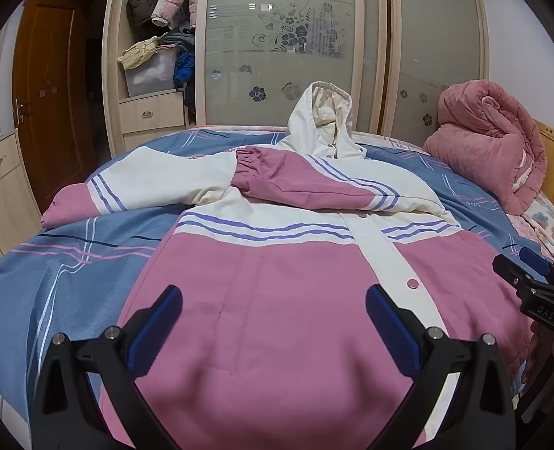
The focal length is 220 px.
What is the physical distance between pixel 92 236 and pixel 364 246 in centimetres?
40.3

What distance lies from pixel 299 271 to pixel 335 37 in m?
1.14

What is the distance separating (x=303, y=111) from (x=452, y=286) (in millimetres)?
533

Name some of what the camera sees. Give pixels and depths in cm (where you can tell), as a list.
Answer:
- frosted-door wardrobe (280, 65): 87.3 cm
- wooden headboard (552, 151)
- cream hood (323, 115): 63.4 cm
- rolled pink quilt (491, 147)
- brown door (48, 100)
- blue striped cover (56, 282)

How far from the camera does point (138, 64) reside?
0.80 m

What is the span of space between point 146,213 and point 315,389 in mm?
317

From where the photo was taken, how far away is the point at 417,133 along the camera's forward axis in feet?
3.49

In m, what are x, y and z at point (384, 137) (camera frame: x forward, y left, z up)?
(1.025, -0.576, 0.465)

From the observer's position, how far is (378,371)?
13.9cm

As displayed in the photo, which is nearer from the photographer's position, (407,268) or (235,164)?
(407,268)

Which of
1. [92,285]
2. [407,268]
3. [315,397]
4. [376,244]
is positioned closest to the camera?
[315,397]

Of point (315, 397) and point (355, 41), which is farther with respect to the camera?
point (355, 41)

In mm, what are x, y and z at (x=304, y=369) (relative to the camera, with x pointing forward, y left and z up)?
(142, -21, -109)

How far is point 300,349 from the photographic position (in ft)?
0.51

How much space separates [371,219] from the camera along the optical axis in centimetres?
35.4

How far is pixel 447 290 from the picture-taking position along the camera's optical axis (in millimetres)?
207

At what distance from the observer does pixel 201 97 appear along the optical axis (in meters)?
0.93

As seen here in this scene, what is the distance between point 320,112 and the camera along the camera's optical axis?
24.83 inches
